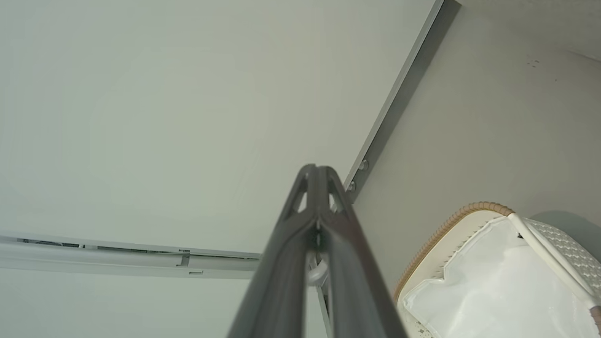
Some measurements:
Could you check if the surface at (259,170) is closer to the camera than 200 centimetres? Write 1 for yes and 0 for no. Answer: 1
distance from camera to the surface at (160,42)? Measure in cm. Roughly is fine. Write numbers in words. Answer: sixty centimetres
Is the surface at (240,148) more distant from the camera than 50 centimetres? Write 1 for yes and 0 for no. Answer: 1
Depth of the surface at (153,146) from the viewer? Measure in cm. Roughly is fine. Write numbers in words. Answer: seventy-three centimetres
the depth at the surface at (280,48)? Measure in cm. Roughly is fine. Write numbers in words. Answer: sixty-four centimetres
